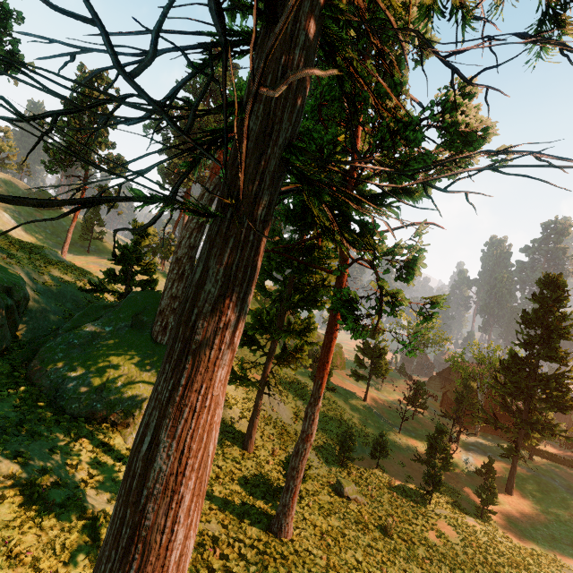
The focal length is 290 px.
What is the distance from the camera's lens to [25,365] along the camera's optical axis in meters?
14.8

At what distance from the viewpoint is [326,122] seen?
1281 centimetres

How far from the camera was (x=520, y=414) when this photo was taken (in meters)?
33.1

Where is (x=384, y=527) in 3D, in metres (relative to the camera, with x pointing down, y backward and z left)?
(14.67, -17.42, -5.96)

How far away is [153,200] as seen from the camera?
199 inches

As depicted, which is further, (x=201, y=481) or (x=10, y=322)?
(x=10, y=322)

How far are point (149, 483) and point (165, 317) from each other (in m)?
14.4

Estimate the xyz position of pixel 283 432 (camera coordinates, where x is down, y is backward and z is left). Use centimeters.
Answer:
(1253, -2453, 27)

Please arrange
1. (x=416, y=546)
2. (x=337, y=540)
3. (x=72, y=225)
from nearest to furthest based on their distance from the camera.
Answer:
(x=337, y=540) < (x=416, y=546) < (x=72, y=225)

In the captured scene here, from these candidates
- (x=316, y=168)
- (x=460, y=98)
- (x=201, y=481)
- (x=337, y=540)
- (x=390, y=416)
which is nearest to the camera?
(x=201, y=481)

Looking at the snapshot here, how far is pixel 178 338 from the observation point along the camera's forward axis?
18.5 ft

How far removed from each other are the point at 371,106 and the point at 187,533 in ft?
42.5

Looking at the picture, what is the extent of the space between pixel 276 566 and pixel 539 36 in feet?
57.5

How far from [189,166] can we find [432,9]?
290 inches

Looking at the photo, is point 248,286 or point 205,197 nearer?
point 248,286

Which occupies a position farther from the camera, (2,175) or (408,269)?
(2,175)

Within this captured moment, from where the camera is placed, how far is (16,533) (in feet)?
26.5

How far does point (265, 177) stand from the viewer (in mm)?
5863

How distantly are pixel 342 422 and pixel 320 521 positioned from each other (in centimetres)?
1782

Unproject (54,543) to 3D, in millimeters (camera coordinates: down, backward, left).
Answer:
(7470, -8344, 6766)

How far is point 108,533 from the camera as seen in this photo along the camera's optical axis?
5430 mm

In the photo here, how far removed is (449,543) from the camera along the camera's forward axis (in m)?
19.1

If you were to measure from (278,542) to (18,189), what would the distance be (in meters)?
70.7
